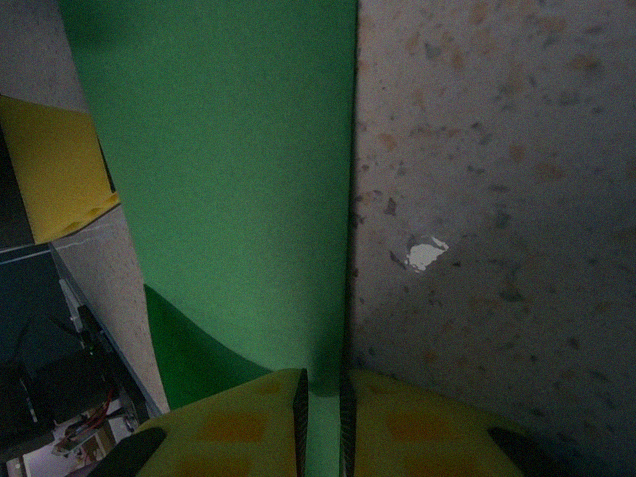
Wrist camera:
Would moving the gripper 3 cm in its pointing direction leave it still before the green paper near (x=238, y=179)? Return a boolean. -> false
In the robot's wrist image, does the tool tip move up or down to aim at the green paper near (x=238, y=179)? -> up
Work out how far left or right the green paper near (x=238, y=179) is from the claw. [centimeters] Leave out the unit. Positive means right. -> -2.0
